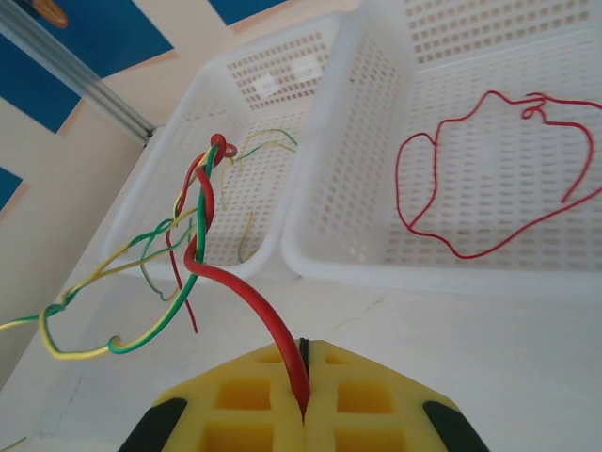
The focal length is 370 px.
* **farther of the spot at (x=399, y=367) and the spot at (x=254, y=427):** The spot at (x=399, y=367)
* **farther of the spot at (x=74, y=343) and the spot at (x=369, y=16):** The spot at (x=74, y=343)
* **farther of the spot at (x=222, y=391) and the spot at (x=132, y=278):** The spot at (x=132, y=278)
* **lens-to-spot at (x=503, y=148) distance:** 13 inches
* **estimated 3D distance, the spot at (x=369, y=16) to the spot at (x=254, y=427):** 18 inches
